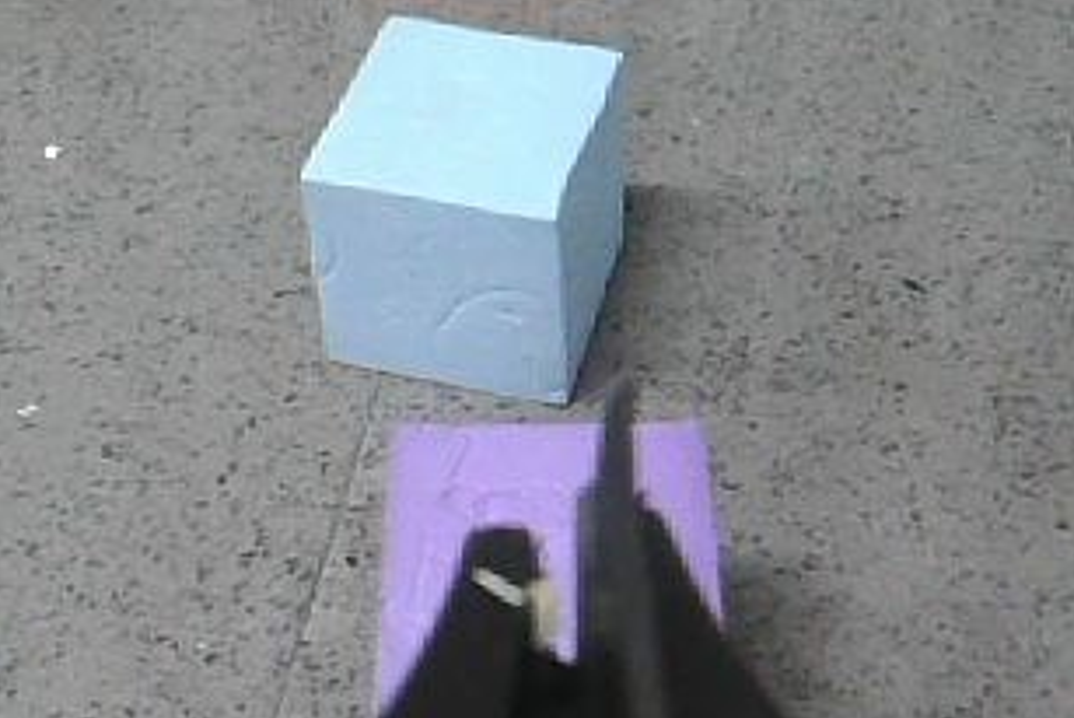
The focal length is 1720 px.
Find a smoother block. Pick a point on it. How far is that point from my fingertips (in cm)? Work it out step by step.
Where the fingertips would meet: at (582, 653), depth ≈ 11.7 cm
Smoother block: at (467, 166), depth ≈ 37.4 cm
Ahead = object depth − fingertip depth = 37.4 − 11.7 = 25.7 cm
Right of the fingertips ≈ -1.8 cm
Down from the fingertips ≈ -3.5 cm
Total distance = √(ahead² + right² + down²) = √(25.7² + (-1.8)² + (-3.5)²) = 26.0 cm
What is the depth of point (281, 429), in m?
0.398
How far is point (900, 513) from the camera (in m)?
0.375
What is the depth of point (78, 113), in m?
0.485
